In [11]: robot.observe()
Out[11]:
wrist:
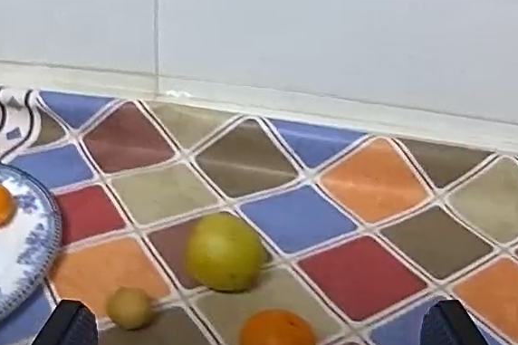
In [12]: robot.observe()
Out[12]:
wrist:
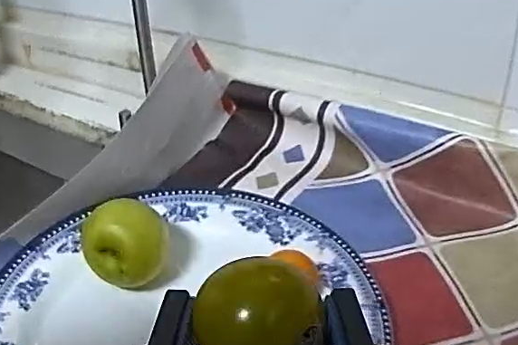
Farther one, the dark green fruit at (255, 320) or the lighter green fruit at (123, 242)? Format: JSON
{"result": "lighter green fruit"}
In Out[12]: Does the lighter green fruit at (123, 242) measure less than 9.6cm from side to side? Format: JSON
{"result": true}
